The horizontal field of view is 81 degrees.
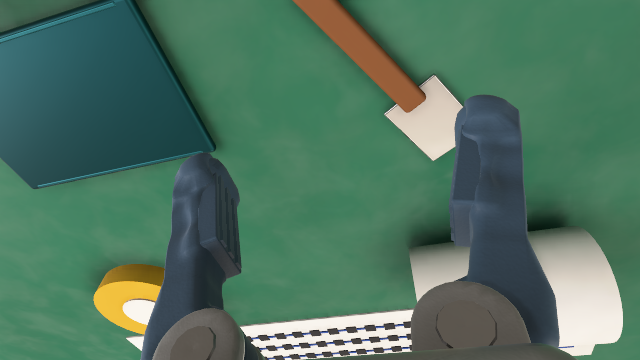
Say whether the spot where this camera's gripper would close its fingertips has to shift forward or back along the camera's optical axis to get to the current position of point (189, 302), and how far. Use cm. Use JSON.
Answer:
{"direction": "back", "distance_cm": 4.0}

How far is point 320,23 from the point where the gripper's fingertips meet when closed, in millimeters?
132

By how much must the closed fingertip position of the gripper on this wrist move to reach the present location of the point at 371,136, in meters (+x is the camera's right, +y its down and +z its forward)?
(0.034, -0.024, 0.161)

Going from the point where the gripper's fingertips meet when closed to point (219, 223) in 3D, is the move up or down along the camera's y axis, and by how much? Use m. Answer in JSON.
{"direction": "down", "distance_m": 0.021}

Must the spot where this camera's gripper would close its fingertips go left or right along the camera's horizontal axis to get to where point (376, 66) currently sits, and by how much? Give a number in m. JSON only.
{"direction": "right", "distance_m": 0.031}

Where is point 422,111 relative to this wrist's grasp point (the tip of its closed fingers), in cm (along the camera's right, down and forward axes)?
(6.7, -3.9, 14.2)

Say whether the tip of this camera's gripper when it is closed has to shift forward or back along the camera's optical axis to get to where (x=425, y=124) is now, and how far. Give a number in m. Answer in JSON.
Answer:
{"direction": "forward", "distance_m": 0.149}

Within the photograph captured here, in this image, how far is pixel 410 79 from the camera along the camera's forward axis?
0.247 m

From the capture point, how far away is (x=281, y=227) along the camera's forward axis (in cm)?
35.6

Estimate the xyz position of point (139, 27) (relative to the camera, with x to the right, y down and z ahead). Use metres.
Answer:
(-0.111, -0.094, 0.231)

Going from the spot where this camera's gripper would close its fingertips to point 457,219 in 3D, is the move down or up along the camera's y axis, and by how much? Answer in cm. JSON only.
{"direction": "down", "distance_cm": 1.8}

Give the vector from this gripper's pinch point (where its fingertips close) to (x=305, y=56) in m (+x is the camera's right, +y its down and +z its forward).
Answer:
(-0.015, -0.072, 0.123)

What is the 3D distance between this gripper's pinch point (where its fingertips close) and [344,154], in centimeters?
17.5

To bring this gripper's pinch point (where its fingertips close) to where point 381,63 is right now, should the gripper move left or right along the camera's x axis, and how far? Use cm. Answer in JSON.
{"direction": "right", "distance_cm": 3.4}

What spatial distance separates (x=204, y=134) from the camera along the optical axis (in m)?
0.282

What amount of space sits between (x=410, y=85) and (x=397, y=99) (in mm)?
13

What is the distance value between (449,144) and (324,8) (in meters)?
0.136

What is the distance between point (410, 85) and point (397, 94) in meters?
0.010

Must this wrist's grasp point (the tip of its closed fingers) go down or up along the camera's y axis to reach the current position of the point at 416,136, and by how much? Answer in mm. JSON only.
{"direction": "up", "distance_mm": 23}

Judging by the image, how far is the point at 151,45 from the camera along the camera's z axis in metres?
0.238
